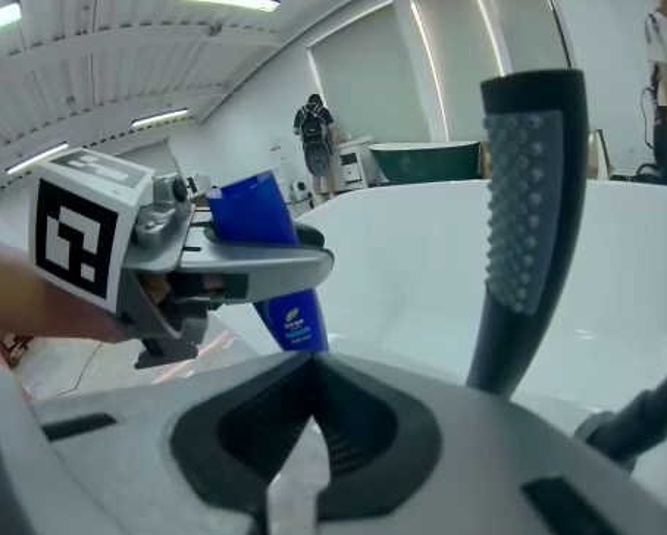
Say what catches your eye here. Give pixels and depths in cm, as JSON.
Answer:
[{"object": "blue bottle", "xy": [269, 238], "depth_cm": 16.4}]

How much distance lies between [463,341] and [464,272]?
25.4 cm

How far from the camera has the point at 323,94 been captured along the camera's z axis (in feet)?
10.03

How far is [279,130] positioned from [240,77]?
1.40 m

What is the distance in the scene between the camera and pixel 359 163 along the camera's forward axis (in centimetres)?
290.1

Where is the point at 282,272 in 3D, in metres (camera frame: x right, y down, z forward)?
(-0.036, 0.004, 0.158)

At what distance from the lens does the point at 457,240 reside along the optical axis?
2.469 feet

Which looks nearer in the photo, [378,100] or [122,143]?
[378,100]

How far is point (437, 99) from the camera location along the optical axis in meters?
2.32

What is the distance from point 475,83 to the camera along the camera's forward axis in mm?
1988

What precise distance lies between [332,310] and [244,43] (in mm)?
3865

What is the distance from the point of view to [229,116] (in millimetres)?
4210

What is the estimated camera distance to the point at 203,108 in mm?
4268

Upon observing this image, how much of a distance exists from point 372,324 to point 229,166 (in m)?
5.90

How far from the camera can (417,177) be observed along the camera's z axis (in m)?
2.38

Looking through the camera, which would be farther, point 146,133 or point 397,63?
point 146,133

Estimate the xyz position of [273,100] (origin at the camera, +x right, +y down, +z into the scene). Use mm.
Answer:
(-1108, -3176, 3484)

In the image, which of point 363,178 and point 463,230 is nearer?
point 463,230
